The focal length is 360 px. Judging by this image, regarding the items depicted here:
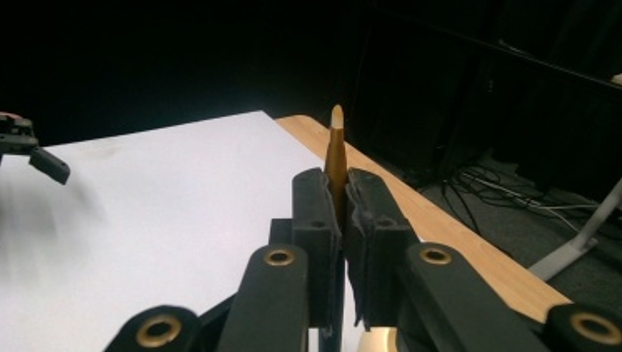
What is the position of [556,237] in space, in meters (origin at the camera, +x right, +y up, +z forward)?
(1.078, -0.271, 1.608)

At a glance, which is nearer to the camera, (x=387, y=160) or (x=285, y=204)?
(x=285, y=204)

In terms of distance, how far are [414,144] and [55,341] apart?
149.0 cm

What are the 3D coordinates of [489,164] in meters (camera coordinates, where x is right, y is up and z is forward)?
(0.988, 0.065, 2.025)

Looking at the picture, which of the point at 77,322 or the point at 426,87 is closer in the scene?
the point at 77,322

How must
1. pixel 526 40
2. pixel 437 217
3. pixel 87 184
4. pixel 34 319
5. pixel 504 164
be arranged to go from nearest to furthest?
pixel 34 319
pixel 87 184
pixel 437 217
pixel 526 40
pixel 504 164

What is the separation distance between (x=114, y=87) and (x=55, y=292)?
0.828 m

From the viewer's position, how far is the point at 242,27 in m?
1.160

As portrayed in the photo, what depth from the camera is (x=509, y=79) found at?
5.327ft

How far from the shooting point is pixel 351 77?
148.1 centimetres

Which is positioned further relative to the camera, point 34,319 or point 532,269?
point 532,269

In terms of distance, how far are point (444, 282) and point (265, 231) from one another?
14.07 inches

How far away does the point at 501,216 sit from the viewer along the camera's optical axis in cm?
167.8

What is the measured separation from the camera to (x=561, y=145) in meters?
1.774

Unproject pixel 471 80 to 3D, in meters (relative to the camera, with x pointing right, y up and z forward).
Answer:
(0.603, 0.359, 1.376)

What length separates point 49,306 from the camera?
0.973 feet

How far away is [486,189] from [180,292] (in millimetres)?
1807

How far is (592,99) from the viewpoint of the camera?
5.341 ft

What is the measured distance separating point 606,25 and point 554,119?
42.5 cm

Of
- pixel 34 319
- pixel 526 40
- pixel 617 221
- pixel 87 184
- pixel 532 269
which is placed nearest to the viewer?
pixel 34 319

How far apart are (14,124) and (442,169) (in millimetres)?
1607

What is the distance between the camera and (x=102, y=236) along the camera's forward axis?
1.200 feet

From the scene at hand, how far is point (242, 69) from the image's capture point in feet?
4.090
